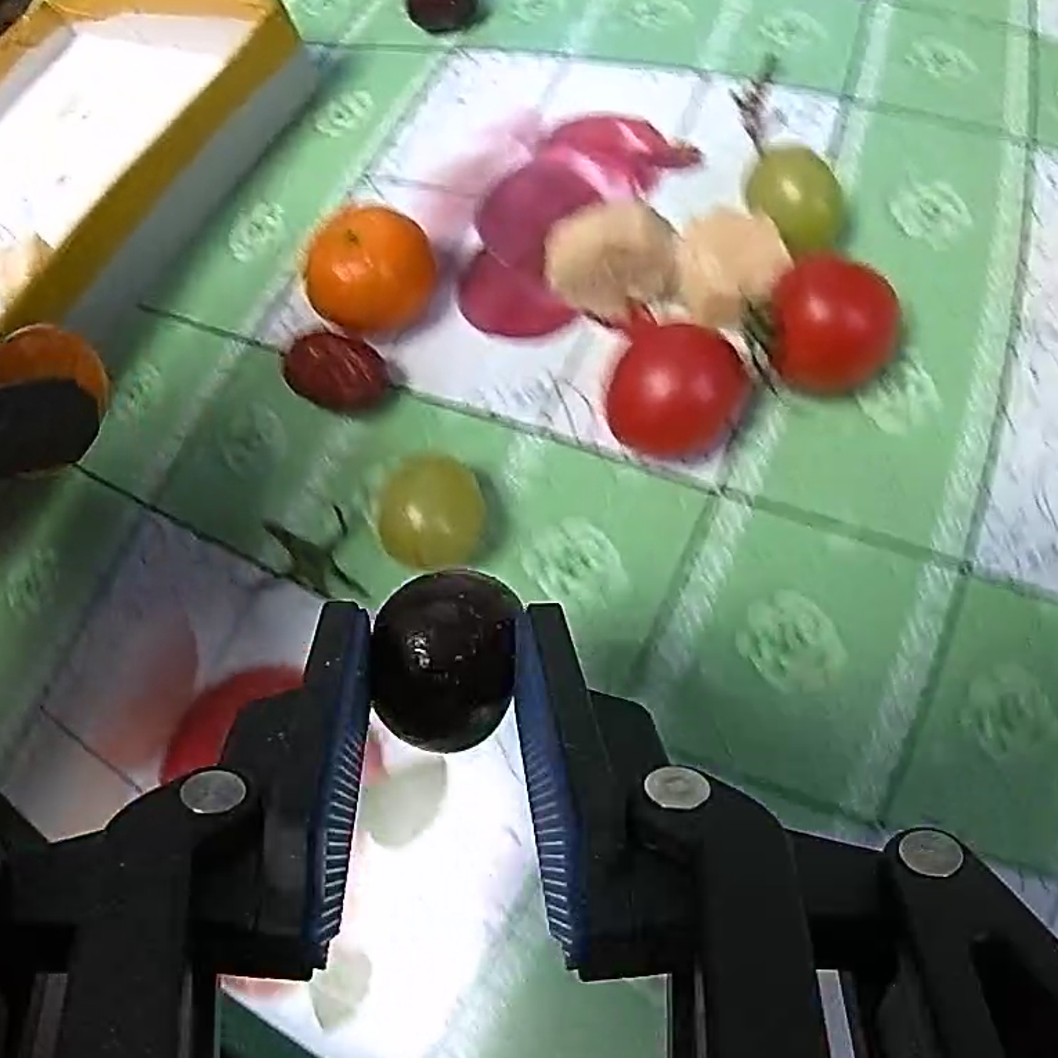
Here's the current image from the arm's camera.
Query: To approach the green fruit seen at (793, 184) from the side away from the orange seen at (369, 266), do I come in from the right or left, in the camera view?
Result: right
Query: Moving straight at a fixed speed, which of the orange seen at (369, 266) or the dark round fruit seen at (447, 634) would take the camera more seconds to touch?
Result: the orange
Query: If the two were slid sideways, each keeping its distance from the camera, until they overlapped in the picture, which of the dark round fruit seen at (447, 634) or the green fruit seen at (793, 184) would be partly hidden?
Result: the green fruit
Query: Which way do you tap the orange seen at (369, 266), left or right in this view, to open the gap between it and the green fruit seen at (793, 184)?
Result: left
